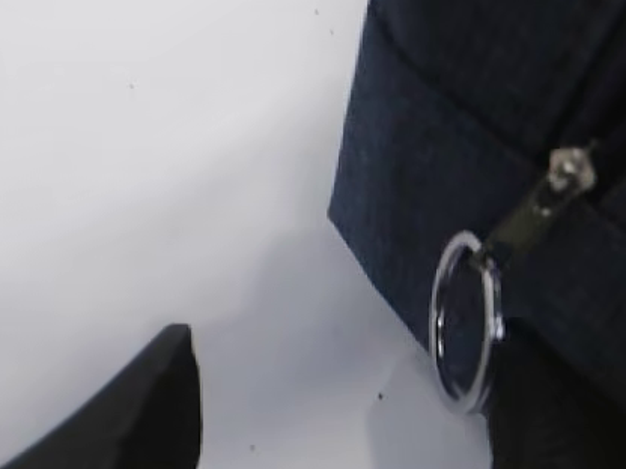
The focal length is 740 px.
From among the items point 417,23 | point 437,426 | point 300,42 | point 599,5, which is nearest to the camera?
point 599,5

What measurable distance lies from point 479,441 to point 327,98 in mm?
134

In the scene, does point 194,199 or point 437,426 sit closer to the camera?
point 437,426

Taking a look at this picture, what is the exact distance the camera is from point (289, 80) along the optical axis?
0.270 m

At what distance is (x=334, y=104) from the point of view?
26.2cm

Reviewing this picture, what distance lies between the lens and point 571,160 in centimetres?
10.6

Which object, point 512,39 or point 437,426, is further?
point 437,426

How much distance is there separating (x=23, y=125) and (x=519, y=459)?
0.731 ft

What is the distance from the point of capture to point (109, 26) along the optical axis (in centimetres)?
29.9

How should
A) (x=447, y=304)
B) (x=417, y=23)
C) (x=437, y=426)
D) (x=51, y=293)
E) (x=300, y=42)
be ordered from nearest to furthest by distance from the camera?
(x=417, y=23), (x=447, y=304), (x=437, y=426), (x=51, y=293), (x=300, y=42)

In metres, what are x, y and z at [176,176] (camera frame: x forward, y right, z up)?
(0.246, -0.045, 0.019)

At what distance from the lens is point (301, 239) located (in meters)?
0.225

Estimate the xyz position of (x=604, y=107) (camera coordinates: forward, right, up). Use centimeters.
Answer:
(9.9, 4.0, 1.7)

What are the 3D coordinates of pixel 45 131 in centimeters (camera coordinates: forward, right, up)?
(26.5, -9.4, 3.6)

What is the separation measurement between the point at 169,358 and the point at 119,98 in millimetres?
189

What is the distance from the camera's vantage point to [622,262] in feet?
0.355

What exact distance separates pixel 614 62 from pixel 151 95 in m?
0.205

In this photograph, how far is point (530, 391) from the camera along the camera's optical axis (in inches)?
3.71

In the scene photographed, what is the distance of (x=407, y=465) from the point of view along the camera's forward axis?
18.0 cm

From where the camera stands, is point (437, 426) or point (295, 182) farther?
point (295, 182)

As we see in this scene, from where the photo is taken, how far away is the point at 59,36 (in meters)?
0.298

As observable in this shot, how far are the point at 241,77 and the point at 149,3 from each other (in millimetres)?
64

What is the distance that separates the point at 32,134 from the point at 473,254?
0.186 metres
